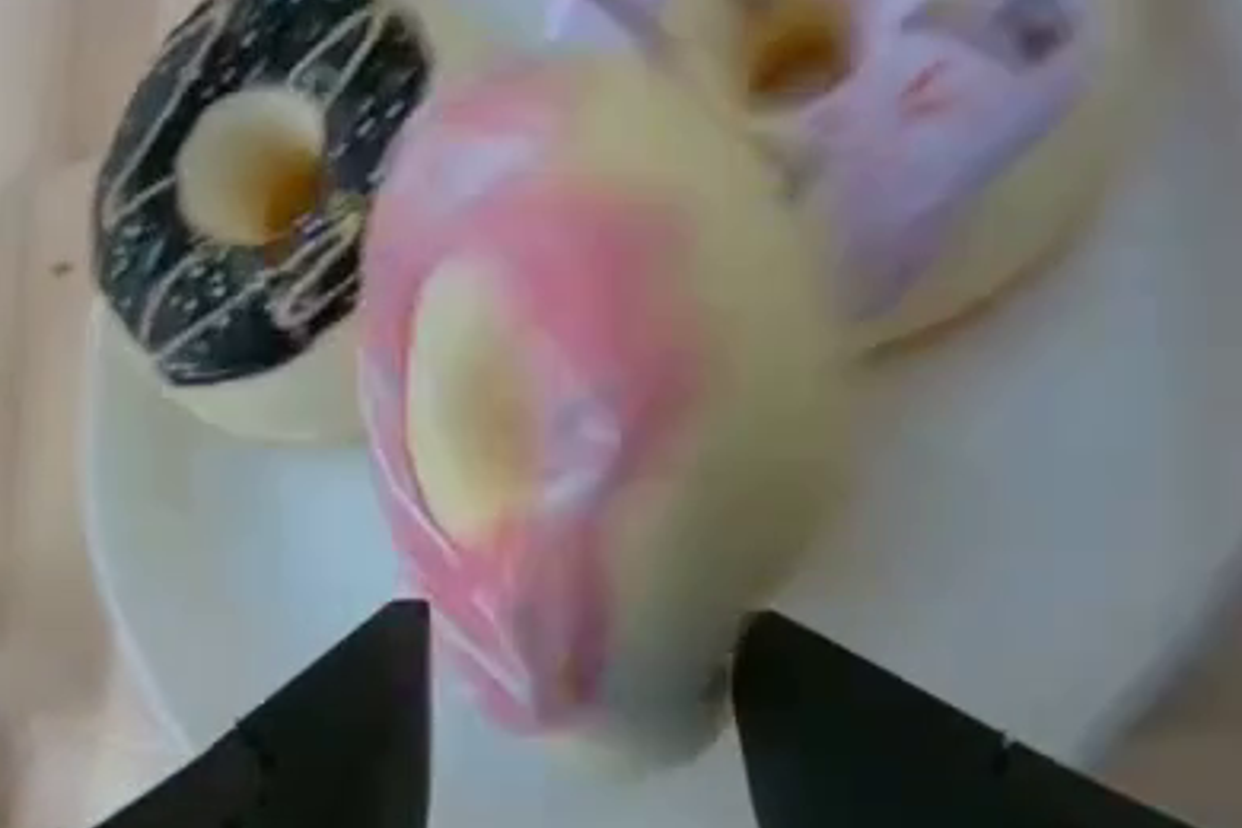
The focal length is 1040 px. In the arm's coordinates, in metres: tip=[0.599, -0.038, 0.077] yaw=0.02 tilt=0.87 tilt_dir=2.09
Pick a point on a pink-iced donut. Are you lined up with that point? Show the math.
Pink-iced donut: pixel (574, 428)
Where the gripper would land if lowered straight down: (599, 655)
Error right in the picture ≈ 0.008 m (measured in the arm's xy plane; from this camera angle, the point appears left of the landing spot)
Error up in the picture ≈ 0.016 m
Picture right, in the arm's axes = (cos(yaw), sin(yaw)) = (cos(0.02), sin(0.02)) = (1.000, 0.020)
Picture up, in the arm's axes = (-sin(yaw), cos(yaw)) = (-0.020, 1.000)
Move = error right × picture right + error up × picture up = 0.008 × (1.000, 0.020) + 0.016 × (-0.020, 1.000) = (0.008, 0.016) m
Goal = tip + move = (0.599, -0.038) + (0.008, 0.016) = (0.607, -0.022) m
Length of the move = √(0.008² + 0.016²) = 0.018 m
Lined up (within 0.02 m)? 0.018 < 0.02, so yes
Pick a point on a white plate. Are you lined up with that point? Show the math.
White plate: pixel (1192, 463)
Where the gripper would land if lowered straight down: (599, 655)
Error right in the picture ≈ 0.060 m
Error up in the picture ≈ 0.023 m
Picture right, in the arm's axes = (cos(yaw), sin(yaw)) = (cos(0.02), sin(0.02)) = (1.000, 0.020)
Picture up, in the arm's axes = (-sin(yaw), cos(yaw)) = (-0.020, 1.000)
Move = error right × picture right + error up × picture up = 0.060 × (1.000, 0.020) + 0.023 × (-0.020, 1.000) = (0.060, 0.024) m
Goal = tip + move = (0.599, -0.038) + (0.060, 0.024) = (0.659, -0.014) m
Length of the move = √(0.060² + 0.024²) = 0.065 m
Lined up (within 0.02 m)? 0.065 ≥ 0.02, so no
